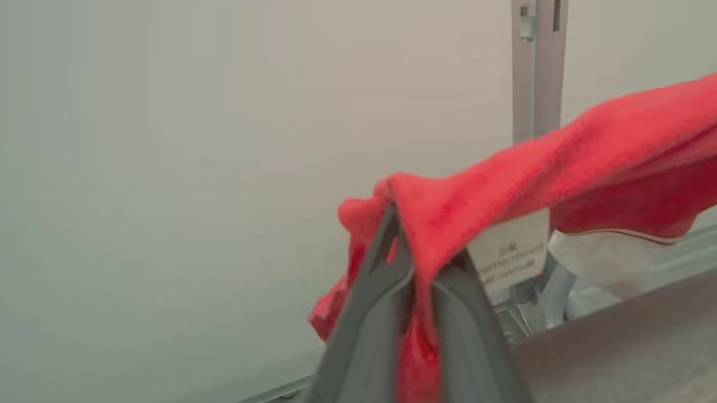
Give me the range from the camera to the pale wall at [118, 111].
31.9 cm
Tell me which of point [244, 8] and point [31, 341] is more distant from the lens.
point [31, 341]
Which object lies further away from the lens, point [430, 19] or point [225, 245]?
point [225, 245]
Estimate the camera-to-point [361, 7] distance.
33.2 cm
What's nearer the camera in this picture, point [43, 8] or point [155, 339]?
point [43, 8]
